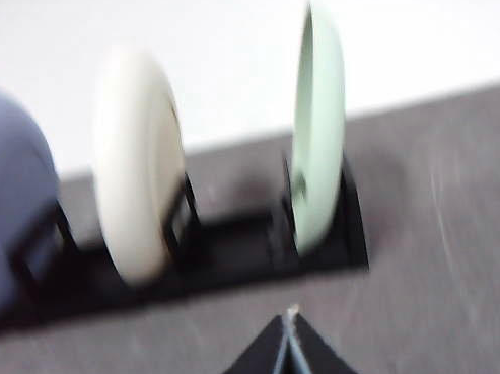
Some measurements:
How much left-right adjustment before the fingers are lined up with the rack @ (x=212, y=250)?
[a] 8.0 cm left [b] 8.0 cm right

a

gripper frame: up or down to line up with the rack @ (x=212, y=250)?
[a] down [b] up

a

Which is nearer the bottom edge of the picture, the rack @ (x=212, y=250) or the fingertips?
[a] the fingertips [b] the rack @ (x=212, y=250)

a

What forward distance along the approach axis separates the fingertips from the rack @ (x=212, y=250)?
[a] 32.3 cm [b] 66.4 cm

a

